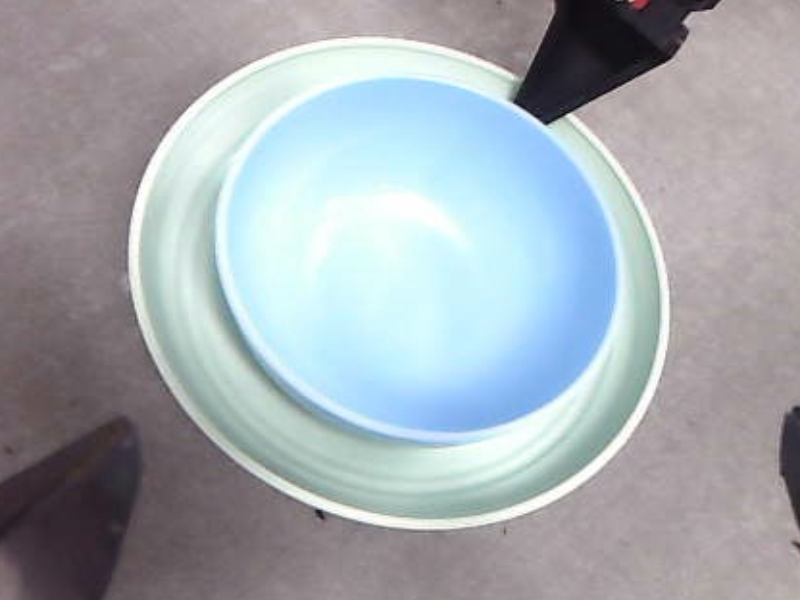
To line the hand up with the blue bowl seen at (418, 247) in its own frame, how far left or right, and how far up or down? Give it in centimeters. The gripper should go 2.0 cm left and 6.1 cm down.
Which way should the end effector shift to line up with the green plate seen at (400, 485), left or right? I'm going with left.
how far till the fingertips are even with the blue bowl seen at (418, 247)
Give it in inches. Something like 8.9 in.
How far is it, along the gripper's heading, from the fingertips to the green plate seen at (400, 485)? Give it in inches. Something like 5.5 in.
